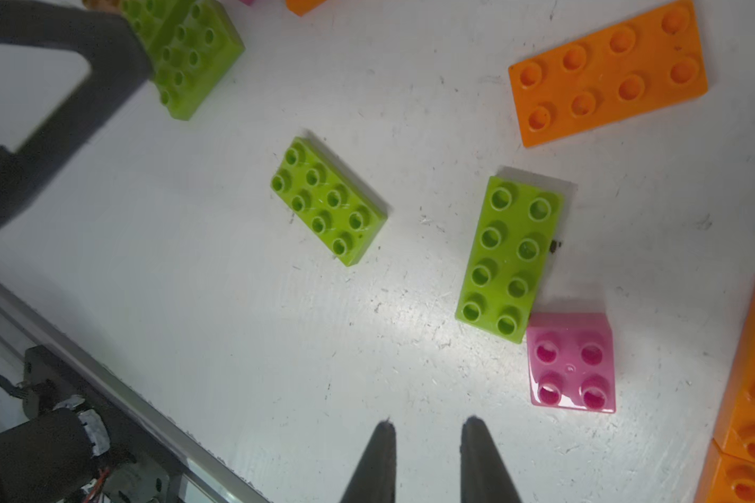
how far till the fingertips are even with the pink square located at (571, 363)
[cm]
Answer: approximately 4.0cm
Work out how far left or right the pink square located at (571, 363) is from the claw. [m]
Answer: right by 0.065m
